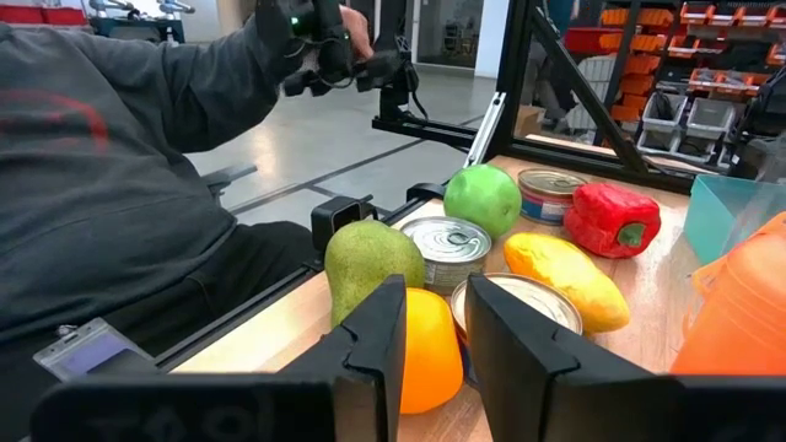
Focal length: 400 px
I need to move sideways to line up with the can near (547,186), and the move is 7 inches to the right.
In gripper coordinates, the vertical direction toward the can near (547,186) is down.
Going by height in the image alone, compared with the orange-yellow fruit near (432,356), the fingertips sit higher.
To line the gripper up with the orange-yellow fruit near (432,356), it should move 0 inches to the right and 3 inches down.
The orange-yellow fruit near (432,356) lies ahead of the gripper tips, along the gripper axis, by 3 inches.
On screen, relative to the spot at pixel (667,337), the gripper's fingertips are higher.
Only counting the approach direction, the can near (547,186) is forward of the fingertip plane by 14 inches.
